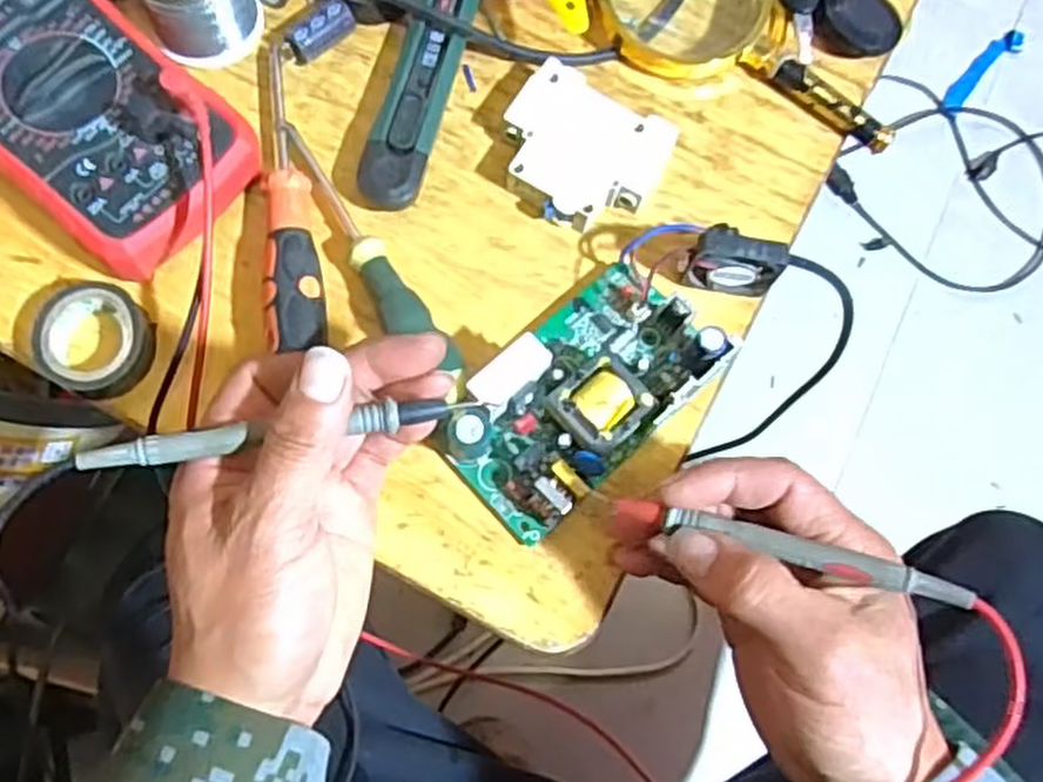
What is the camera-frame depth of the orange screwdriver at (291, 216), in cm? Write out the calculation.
Edges: (280, 44), (288, 351)
Actual size parallel to the image plane ≈ 14.0 cm
Size in the image = sqrt((288 - 280)^2 + (351 - 44)^2) = 307 px
Focal length ≈ 870 px
Distance from the camera = focal length * actual size / size in the image = 870 * 14.0 / 307 = 39.7 cm
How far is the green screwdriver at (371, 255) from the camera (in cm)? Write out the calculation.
Edges: (281, 126), (462, 376)
Actual size parallel to the image plane ≈ 13.9 cm
Size in the image = sqrt((462 - 281)^2 + (376 - 126)^2) = 309 px
Distance from the camera = focal length * actual size / size in the image = 870 * 13.9 / 309 = 39.1 cm
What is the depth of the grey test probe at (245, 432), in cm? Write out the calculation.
Edges: (72, 460), (481, 404)
Actual size parallel to the image plane ≈ 14.8 cm
Size in the image = sqrt((481 - 72)^2 + (460 - 404)^2) = 413 px
Distance from the camera = focal length * actual size / size in the image = 870 * 14.8 / 413 = 31.2 cm
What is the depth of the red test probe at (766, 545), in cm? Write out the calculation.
Edges: (591, 496), (976, 598)
Actual size parallel to the image plane ≈ 14.7 cm
Size in the image = sqrt((976 - 591)^2 + (598 - 496)^2) = 398 px
Distance from the camera = focal length * actual size / size in the image = 870 * 14.7 / 398 = 32.1 cm
